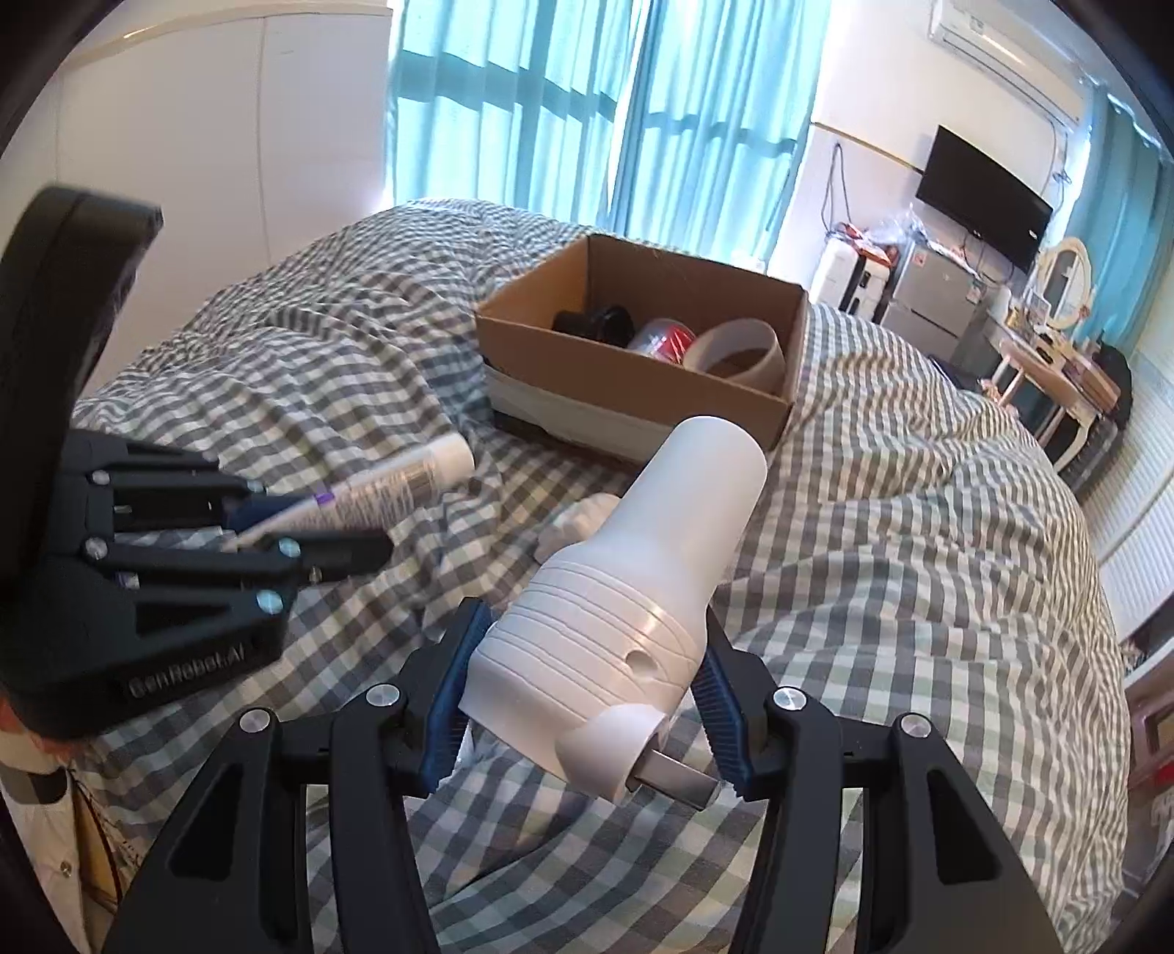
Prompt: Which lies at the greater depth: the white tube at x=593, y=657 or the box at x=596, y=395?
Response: the box

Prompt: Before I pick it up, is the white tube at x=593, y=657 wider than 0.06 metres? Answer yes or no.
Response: no

